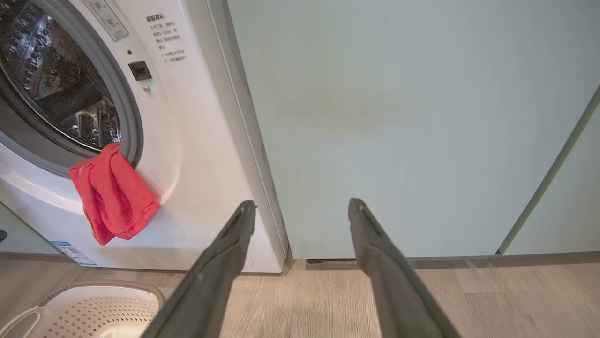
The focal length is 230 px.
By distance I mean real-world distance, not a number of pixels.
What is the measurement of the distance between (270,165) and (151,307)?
383 millimetres

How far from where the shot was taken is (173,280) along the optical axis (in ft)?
1.917

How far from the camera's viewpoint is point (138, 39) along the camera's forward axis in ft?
0.826

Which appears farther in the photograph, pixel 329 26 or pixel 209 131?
pixel 209 131

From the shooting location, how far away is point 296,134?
0.995ft

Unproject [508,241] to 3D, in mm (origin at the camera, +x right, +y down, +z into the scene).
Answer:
(394, 132, 417)

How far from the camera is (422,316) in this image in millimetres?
55

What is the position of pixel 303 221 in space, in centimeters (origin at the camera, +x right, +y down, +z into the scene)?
(0.7, 9.0, 41.0)

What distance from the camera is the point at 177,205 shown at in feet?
1.327

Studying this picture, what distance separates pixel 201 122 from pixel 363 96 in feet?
0.680

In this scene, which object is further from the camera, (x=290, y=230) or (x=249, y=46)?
(x=290, y=230)

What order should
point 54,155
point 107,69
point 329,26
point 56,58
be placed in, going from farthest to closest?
point 56,58
point 54,155
point 107,69
point 329,26

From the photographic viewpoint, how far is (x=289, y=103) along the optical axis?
0.911 ft

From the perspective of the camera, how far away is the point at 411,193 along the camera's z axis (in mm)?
355

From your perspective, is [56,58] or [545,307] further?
[56,58]

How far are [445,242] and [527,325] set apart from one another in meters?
0.222

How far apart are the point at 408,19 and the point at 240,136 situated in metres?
0.236

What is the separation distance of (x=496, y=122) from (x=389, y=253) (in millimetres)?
311

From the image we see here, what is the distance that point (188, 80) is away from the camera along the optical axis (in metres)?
0.262

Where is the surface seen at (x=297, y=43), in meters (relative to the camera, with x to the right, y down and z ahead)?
(-0.002, -0.134, 0.237)

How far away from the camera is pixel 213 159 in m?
0.333

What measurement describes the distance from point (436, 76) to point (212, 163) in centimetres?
30.9

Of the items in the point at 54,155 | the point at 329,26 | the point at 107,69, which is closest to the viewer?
the point at 329,26
